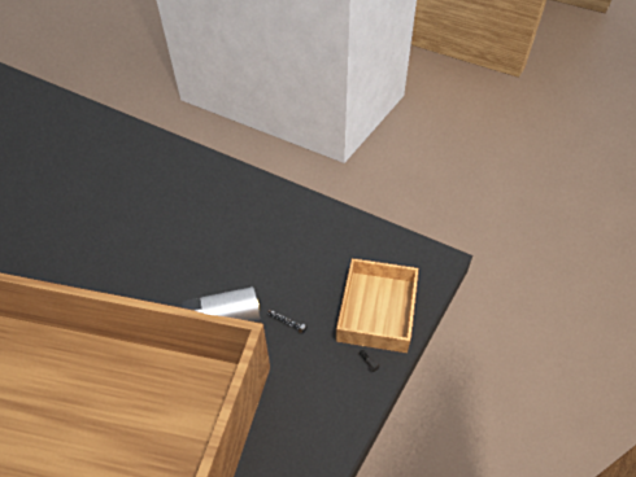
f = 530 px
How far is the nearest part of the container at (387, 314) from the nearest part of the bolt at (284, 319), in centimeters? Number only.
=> 2.8
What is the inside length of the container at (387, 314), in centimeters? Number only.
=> 7.5
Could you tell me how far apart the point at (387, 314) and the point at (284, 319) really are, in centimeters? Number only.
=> 9.2
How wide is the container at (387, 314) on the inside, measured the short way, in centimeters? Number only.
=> 5.8
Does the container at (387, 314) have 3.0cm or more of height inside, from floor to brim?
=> no
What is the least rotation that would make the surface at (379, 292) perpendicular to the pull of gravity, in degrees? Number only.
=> 0
